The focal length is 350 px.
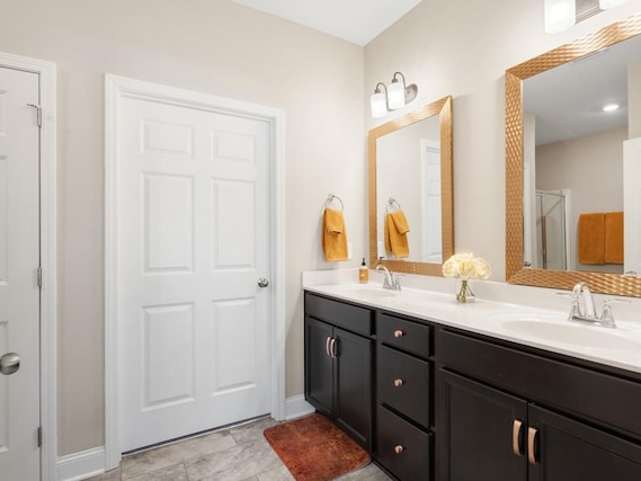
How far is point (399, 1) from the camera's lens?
2249 mm

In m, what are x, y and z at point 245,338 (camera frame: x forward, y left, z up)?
(2.31, 0.50, -0.65)

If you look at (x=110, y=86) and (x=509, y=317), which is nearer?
(x=509, y=317)

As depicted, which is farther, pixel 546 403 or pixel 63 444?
pixel 63 444

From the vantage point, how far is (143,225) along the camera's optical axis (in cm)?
200

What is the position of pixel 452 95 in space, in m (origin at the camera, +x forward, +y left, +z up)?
(2.06, -0.77, 0.85)

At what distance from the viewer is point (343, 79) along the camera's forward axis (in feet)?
8.70

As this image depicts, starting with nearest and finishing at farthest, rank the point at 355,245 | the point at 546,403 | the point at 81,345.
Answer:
the point at 546,403 < the point at 81,345 < the point at 355,245

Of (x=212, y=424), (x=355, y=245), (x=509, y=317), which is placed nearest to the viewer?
(x=509, y=317)

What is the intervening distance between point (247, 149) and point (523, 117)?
159cm

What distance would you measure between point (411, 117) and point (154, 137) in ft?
5.22

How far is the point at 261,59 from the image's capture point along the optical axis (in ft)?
7.60

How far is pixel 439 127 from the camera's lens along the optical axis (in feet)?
6.92

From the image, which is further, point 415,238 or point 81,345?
point 415,238

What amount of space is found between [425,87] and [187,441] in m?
2.62

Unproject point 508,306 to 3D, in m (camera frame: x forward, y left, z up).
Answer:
(1.70, -0.91, -0.32)

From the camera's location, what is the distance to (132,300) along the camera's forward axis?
1968 millimetres

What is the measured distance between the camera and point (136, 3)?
194 cm

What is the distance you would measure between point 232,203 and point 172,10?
3.80ft

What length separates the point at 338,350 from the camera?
2.06 metres

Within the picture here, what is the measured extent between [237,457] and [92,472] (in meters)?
0.72

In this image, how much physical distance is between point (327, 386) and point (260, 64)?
213cm

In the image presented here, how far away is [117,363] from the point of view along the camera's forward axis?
1.88m
